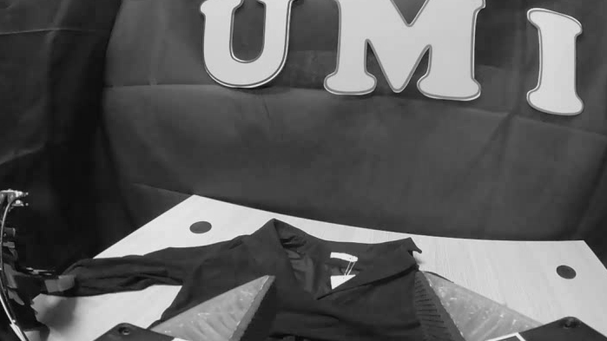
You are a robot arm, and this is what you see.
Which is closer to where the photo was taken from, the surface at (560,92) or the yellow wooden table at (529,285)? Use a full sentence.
Of the surface at (560,92) and the yellow wooden table at (529,285), the camera is closer to the yellow wooden table at (529,285).
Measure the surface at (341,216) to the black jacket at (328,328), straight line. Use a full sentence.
Taking depth into account, the surface at (341,216) and the black jacket at (328,328) are 39.8 centimetres apart.
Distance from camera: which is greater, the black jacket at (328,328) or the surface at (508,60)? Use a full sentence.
Comparing the black jacket at (328,328) with the surface at (508,60), the object at greater depth is the surface at (508,60).
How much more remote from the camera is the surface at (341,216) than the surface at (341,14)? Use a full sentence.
The extra depth of the surface at (341,216) over the surface at (341,14) is 14.7 centimetres.
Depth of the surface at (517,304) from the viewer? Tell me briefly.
The surface at (517,304) is at a depth of 32.9 centimetres.
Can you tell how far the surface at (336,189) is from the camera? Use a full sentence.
Looking through the camera, the surface at (336,189) is about 69.6 centimetres away.
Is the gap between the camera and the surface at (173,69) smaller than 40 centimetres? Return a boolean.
false
